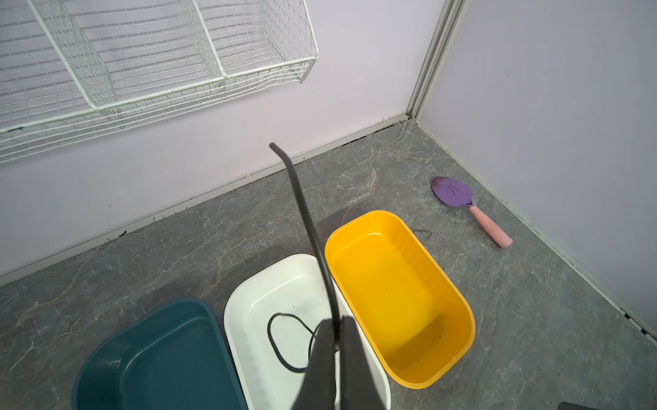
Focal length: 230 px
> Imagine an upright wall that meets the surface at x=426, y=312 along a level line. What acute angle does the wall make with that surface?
Around 88°
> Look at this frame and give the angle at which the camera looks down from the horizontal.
Around 56°
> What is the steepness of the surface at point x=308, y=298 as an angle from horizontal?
Around 4°
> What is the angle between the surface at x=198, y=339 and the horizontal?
Around 2°
